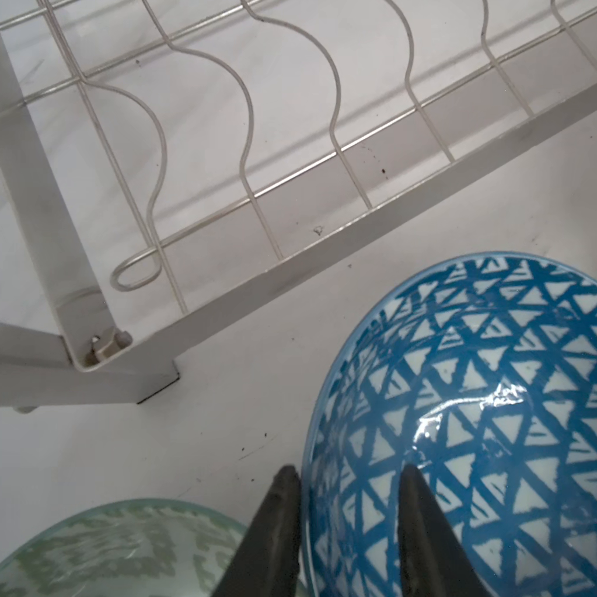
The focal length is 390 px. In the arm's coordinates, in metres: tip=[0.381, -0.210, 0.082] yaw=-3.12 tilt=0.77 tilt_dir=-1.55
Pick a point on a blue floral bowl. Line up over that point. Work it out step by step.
Blue floral bowl: pixel (502, 379)
Where the gripper would land: (348, 450)
Error right in the picture ≈ 0.056 m
Error up in the picture ≈ 0.026 m
Picture right, in the arm's axes = (cos(yaw), sin(yaw)) = (cos(-3.12), sin(-3.12)) = (-1.000, -0.022)
Picture up, in the arm's axes = (-sin(yaw), cos(yaw)) = (0.022, -1.000)
Move = error right × picture right + error up × picture up = 0.056 × (-1.000, -0.022) + 0.026 × (0.022, -1.000) = (-0.055, -0.027) m
Goal = tip + move = (0.381, -0.210) + (-0.055, -0.027) = (0.326, -0.237) m
Distance to move = √((-0.055)² + (-0.027)²) = 0.061 m
Lined up to begin with (within 0.02 m)? 0.061 ≥ 0.02, so no
